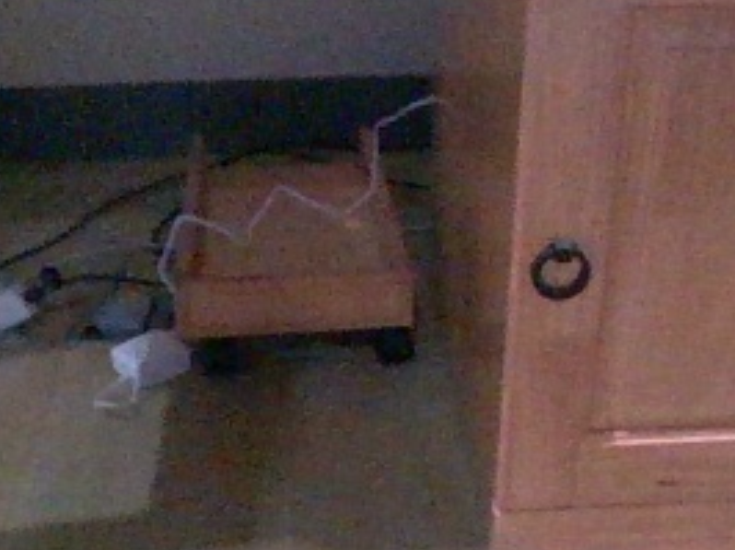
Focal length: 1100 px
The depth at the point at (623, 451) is 85.1 centimeters.
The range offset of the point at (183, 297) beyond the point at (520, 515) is 39.7 centimeters.
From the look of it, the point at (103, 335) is 132.9 centimeters from the camera.
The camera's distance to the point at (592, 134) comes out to 75.0 centimeters.
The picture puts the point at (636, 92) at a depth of 73.8 centimeters.
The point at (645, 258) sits 78.9 centimeters from the camera.
